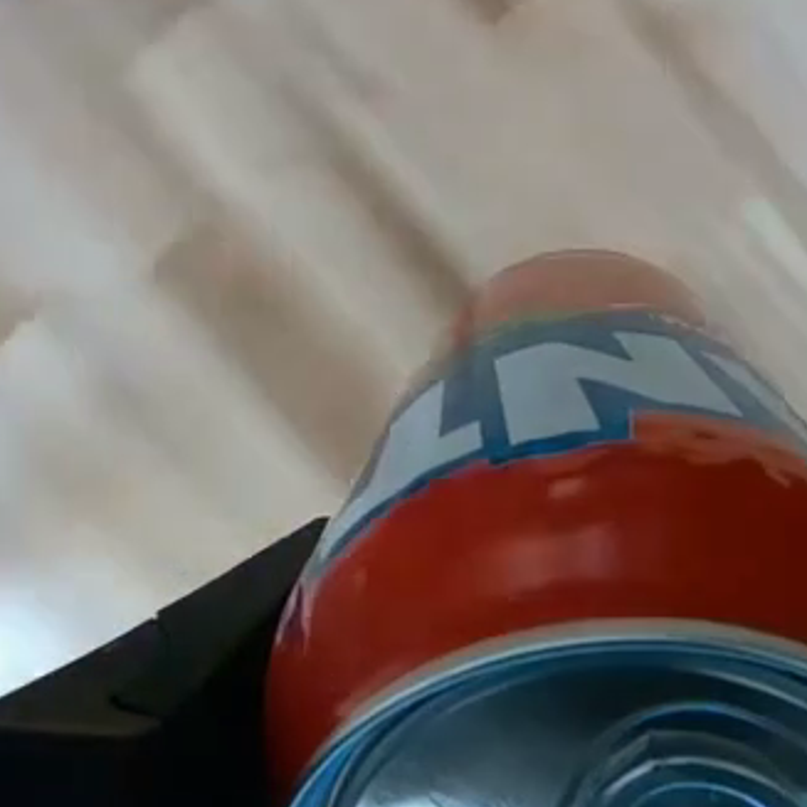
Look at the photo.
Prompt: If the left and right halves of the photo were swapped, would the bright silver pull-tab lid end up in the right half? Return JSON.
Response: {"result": "no"}

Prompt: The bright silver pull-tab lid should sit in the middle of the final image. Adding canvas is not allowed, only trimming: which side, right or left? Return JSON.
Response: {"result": "left"}

